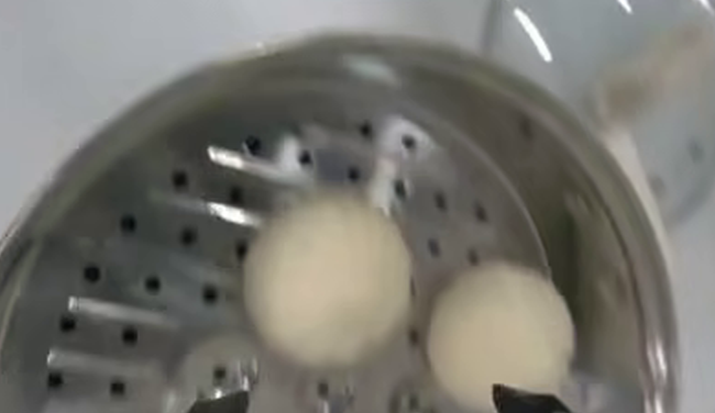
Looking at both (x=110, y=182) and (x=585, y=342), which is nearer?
(x=110, y=182)

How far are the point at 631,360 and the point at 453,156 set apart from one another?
13.1cm

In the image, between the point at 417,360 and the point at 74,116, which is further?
the point at 74,116

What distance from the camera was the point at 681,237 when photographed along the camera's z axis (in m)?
0.572

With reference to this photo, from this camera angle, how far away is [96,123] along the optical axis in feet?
1.256

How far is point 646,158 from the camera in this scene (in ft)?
1.812

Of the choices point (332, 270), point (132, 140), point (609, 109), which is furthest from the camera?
point (609, 109)

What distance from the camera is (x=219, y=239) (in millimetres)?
262

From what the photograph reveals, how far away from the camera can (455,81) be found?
0.241 metres

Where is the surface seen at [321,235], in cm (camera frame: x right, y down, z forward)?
(-1.4, 1.2, 24.1)

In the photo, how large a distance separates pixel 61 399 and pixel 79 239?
2.62 inches

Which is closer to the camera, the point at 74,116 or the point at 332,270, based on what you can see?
the point at 332,270

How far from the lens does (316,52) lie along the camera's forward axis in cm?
20.3

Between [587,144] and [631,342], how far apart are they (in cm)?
10.5

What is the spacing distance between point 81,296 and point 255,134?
0.324ft

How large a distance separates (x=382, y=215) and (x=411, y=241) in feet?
0.145

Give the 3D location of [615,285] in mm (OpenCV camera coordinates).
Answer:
(124, 38, 290)

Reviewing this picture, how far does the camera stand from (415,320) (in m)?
0.301

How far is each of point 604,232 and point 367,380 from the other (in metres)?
0.133

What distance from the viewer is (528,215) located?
0.315 meters

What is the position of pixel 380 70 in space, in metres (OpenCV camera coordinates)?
(0.009, -0.055, 0.254)

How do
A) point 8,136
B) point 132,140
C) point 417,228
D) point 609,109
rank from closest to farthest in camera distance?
point 132,140, point 417,228, point 8,136, point 609,109

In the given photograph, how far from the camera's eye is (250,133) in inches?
10.42
